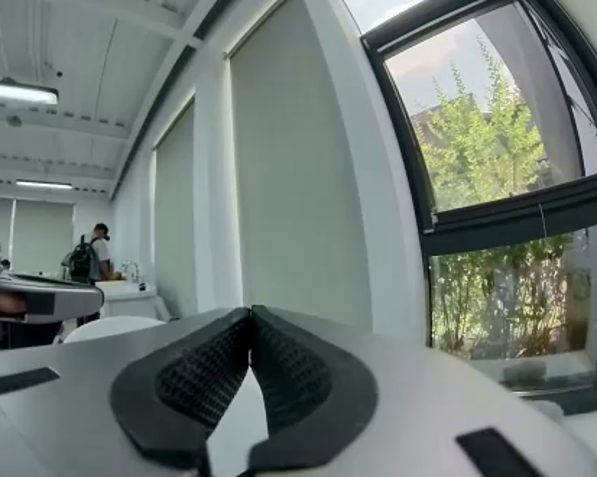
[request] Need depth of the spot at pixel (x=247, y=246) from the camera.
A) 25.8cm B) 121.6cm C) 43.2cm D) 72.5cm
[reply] B)
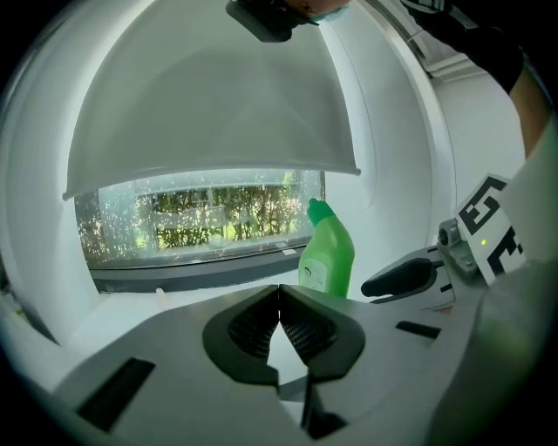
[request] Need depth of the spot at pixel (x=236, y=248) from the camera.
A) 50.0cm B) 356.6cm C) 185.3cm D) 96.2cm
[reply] A)
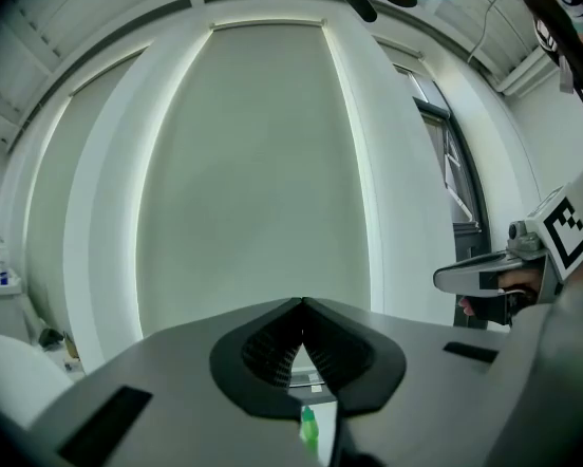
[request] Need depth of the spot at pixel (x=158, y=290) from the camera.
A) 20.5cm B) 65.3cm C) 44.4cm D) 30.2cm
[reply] C)
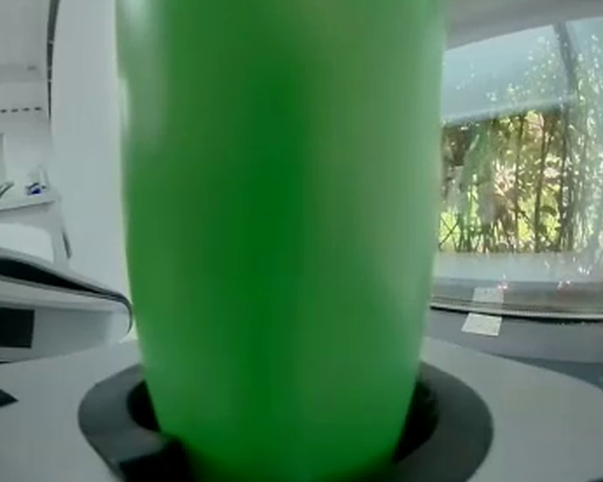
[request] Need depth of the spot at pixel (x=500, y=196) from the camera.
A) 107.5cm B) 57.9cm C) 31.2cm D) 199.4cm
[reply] C)
